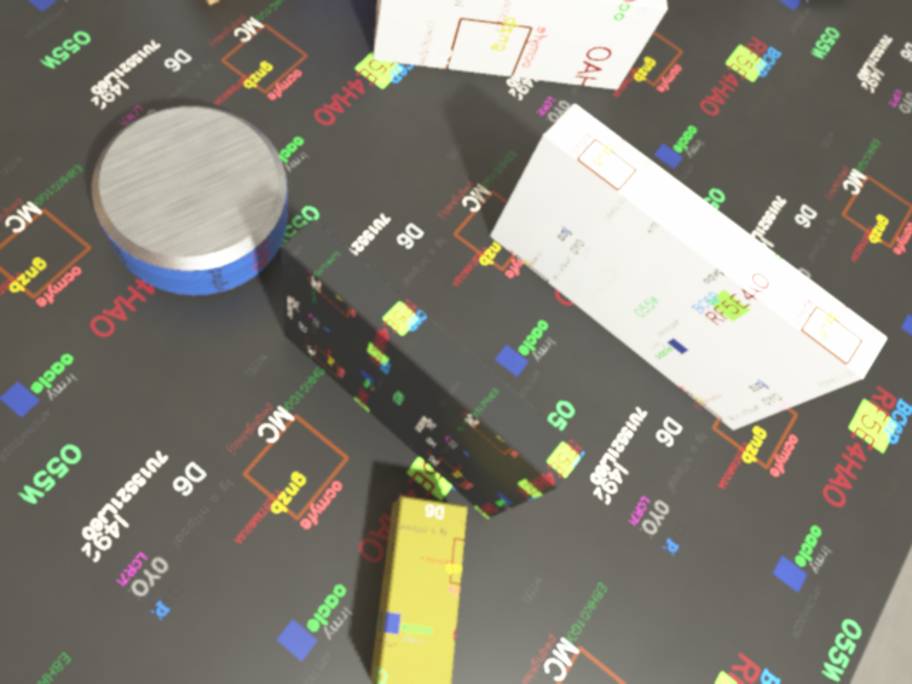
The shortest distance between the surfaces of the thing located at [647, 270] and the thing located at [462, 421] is 10 cm.
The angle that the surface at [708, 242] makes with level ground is 0 deg.
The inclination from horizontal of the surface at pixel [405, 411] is 90 deg.
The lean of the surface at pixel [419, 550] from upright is 90 deg.
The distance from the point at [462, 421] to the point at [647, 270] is 12 cm.
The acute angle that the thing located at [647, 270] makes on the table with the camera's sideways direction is 38 deg.
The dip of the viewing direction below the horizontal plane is 66 deg.
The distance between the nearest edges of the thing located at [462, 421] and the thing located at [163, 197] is 3 cm.
